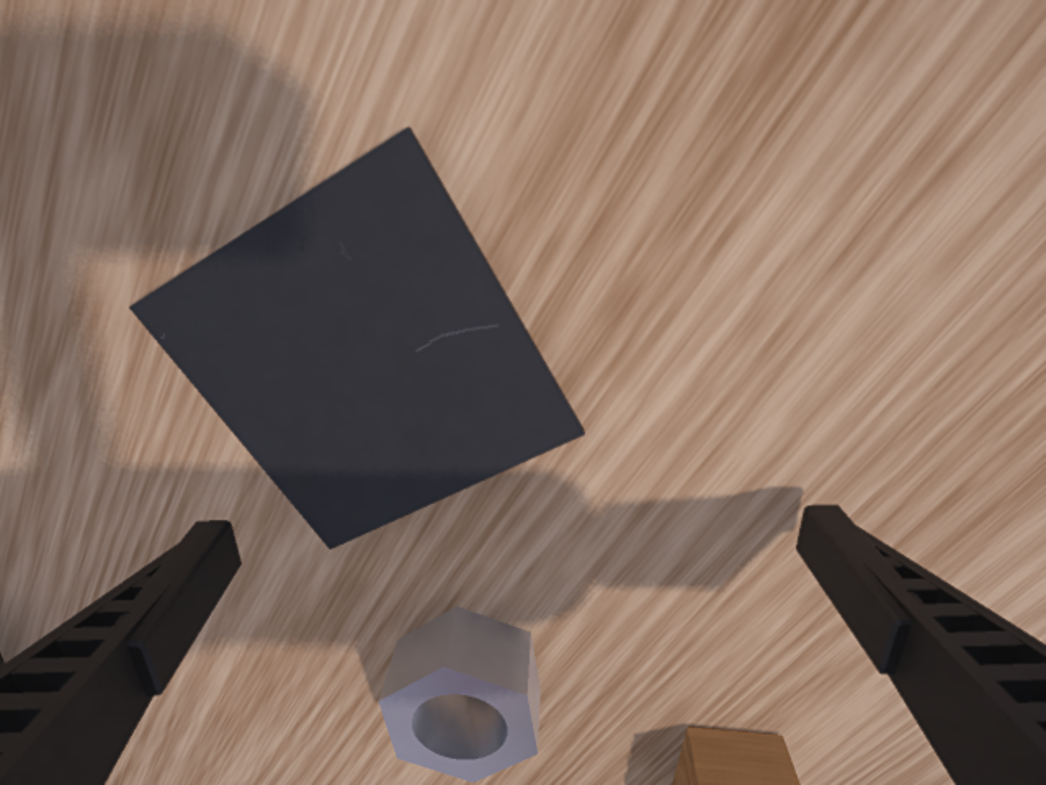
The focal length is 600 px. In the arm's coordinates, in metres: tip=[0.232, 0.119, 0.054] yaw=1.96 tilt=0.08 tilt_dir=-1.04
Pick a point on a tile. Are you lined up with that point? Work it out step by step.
Tile: pixel (363, 347)
Spot straight below the gripper: (523, 499)
Gap right in the picture ≈ -0.029 m
Gap up in the picture ≈ 0.035 m
Picture right, in the arm's axes = (cos(yaw), sin(yaw)) = (cos(1.96), sin(1.96)) = (-0.379, 0.925)
Picture up, in the arm's axes = (-sin(yaw), cos(yaw)) = (-0.925, -0.379)
Move = gap right × picture right + gap up × picture up = -0.029 × (-0.379, 0.925) + 0.035 × (-0.925, -0.379) = (-0.021, -0.040) m
Target = tip + move = (0.232, 0.119) + (-0.021, -0.040) = (0.211, 0.079) m
Distance to move = √((-0.021)² + (-0.040)²) = 0.045 m
Lined up (within 0.02 m)? 0.045 ≥ 0.02, so no
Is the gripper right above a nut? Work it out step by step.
Nut: pixel (463, 722)
Spot straight below the gripper: (523, 499)
Gap right in the picture ≈ -0.015 m
Gap up in the picture ≈ -0.059 m
Picture right, in the arm's axes = (cos(yaw), sin(yaw)) = (cos(1.96), sin(1.96)) = (-0.379, 0.925)
Picture up, in the arm's axes = (-sin(yaw), cos(yaw)) = (-0.925, -0.379)
Move = gap right × picture right + gap up × picture up = -0.015 × (-0.379, 0.925) + (-0.059) × (-0.925, -0.379) = (0.060, 0.008) m
Target = tip + move = (0.232, 0.119) + (0.060, 0.008) = (0.292, 0.127) m
Distance to move = √(0.060² + 0.008²) = 0.061 m
Lined up (within 0.02 m)? 0.061 ≥ 0.02, so no
